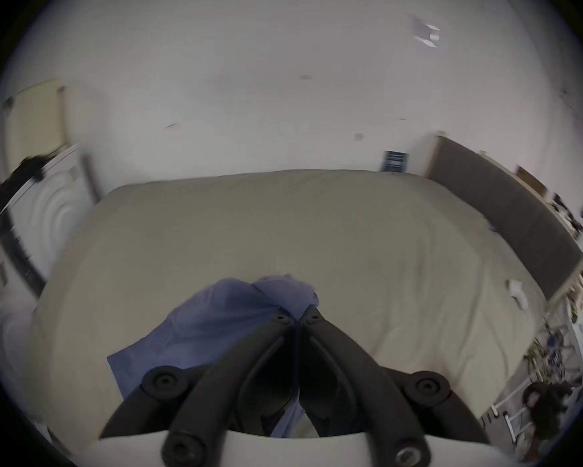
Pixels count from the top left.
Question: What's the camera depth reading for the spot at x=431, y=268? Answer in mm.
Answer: 450 millimeters

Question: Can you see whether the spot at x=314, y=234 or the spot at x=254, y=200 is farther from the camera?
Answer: the spot at x=254, y=200

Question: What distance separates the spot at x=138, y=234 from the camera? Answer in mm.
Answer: 495 millimeters

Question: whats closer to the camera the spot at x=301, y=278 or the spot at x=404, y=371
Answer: the spot at x=404, y=371

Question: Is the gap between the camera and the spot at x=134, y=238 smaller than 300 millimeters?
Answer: no

